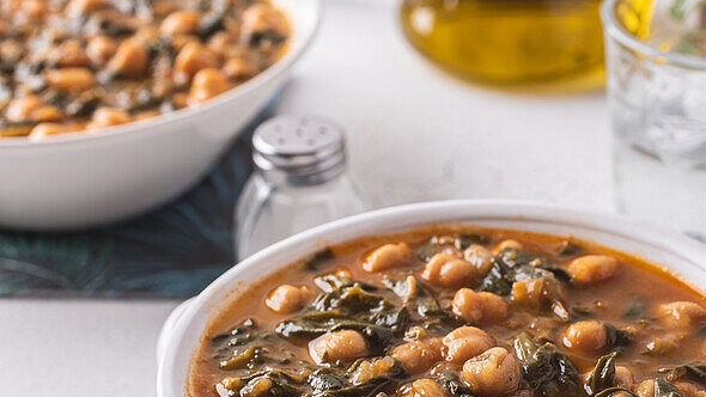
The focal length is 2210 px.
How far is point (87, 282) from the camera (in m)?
0.750
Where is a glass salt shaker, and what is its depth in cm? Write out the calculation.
Pixel: (293, 181)
Edges: (241, 258), (333, 123)
Span in pixels = √((333 - 241)² + (258 - 123)²) = 163 px
True span ≈ 5.4 cm
Depth = focal length × true span / span in pixels = 2210 × 5.4 / 163 = 73.2 cm
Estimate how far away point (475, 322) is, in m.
0.619
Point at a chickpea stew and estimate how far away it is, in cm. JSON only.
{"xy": [479, 385], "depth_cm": 59.0}
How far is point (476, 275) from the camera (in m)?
0.636
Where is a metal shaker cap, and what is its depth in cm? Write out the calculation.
Pixel: (300, 148)
Edges: (253, 140), (346, 156)
Span in pixels = √((346 - 253)² + (156 - 140)²) = 94 px
True span ≈ 3.1 cm
Depth = focal length × true span / span in pixels = 2210 × 3.1 / 94 = 72.9 cm
